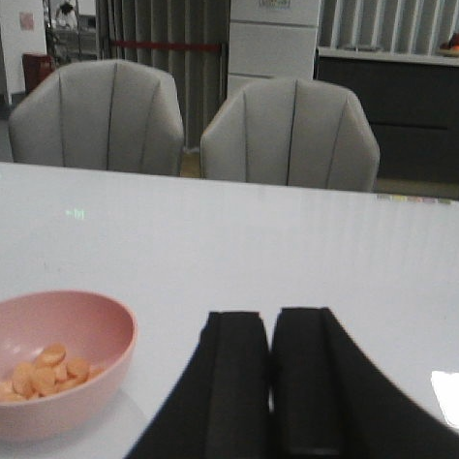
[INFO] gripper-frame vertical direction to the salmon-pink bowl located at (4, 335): Down.
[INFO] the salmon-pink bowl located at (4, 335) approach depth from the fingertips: 21.8 centimetres.
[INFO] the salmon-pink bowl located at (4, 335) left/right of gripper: Left.
